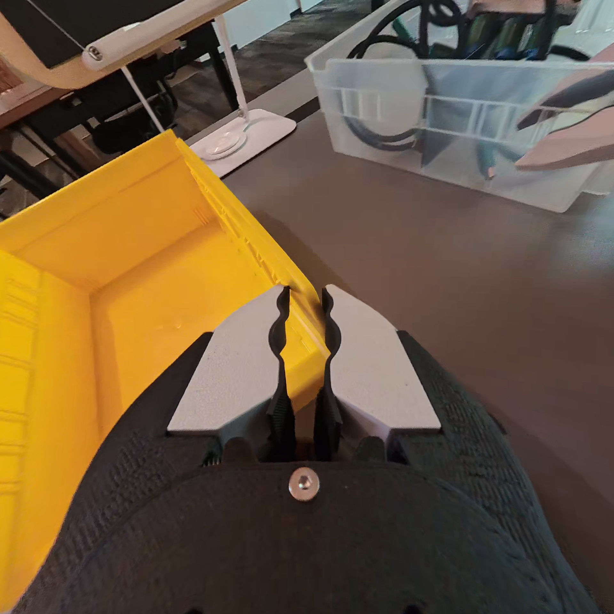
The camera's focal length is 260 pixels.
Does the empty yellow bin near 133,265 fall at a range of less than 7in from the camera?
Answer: No
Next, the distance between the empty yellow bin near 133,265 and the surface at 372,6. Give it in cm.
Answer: 271.4cm
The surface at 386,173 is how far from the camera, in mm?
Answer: 303mm
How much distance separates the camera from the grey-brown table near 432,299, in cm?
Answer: 20.6cm
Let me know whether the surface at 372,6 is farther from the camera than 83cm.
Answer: Yes
